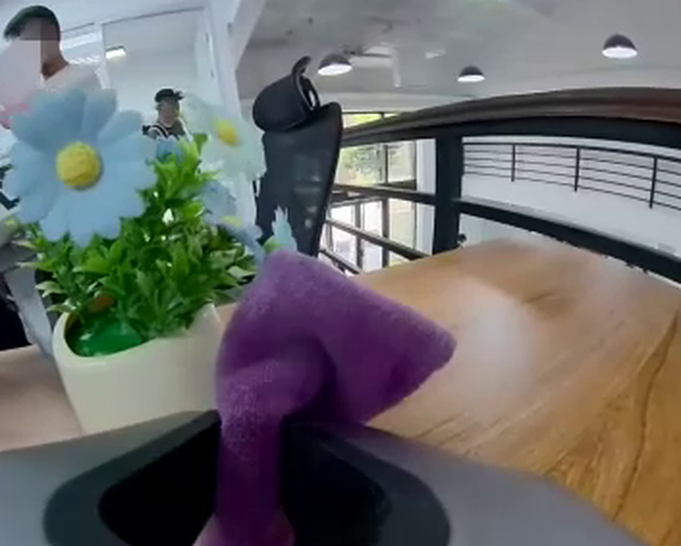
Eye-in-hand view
Question: What distance is there between the surface at (51, 419) and the cloth at (298, 361)? (in centimetres)
Answer: About 20.3 centimetres.

Question: How far do you reckon the surface at (433, 361) is from the surface at (317, 271)? (in centimetres)
Answer: About 5.3 centimetres.

Question: What is the depth value of the cloth at (298, 361)? (in centimetres)
Answer: About 9.9 centimetres.

Question: For this image, determine the depth of the surface at (317, 271). (in centimetres)
Answer: About 10.5 centimetres.

Question: How far away from the viewer does the surface at (469, 130) sit? (in centimetres)
Answer: About 61.1 centimetres.

Question: how far away is the surface at (51, 419) from the camera in this shot
(in centimetres)
Answer: About 12.9 centimetres.

